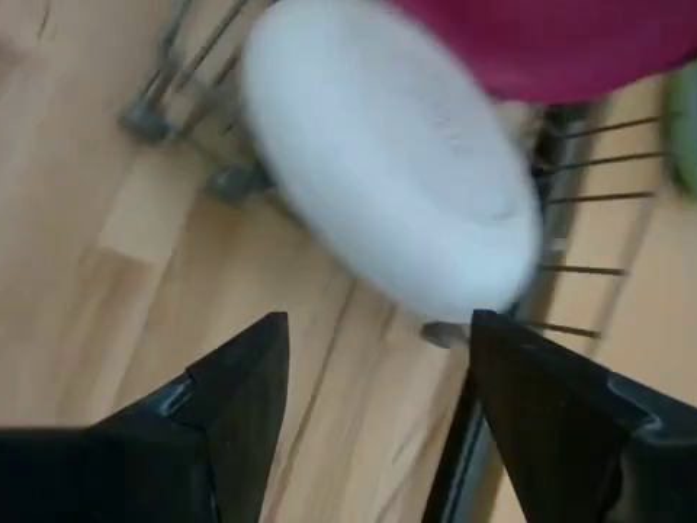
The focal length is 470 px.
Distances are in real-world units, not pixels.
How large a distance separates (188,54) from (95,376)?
20.6 cm

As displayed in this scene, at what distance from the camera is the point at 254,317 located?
0.320 m

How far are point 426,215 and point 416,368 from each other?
209 mm

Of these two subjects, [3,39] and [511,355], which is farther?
[3,39]

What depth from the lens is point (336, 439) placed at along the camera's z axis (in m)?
0.358

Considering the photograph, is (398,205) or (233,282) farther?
(233,282)

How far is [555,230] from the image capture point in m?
0.499

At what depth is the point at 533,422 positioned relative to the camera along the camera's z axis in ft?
0.265

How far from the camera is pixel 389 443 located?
0.387 metres

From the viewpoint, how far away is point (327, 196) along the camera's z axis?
0.673ft

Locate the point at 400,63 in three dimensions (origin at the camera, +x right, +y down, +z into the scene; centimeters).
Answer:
(2.5, -9.8, 23.3)

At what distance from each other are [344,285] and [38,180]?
0.209 m

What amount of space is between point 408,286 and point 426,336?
0.590ft

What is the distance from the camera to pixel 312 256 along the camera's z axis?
1.121ft

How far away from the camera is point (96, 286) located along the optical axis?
0.883 ft

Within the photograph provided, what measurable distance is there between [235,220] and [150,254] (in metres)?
0.059

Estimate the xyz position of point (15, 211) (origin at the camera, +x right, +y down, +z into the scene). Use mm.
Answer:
(-181, -27, 246)

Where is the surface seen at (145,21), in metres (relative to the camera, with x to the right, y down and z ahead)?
(-0.122, -0.145, 0.277)

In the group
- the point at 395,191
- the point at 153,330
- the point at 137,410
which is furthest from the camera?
the point at 153,330

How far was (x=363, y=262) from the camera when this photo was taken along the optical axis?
22.3 cm

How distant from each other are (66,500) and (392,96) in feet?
0.718

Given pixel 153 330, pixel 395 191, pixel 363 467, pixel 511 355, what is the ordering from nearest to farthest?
pixel 511 355 → pixel 395 191 → pixel 153 330 → pixel 363 467
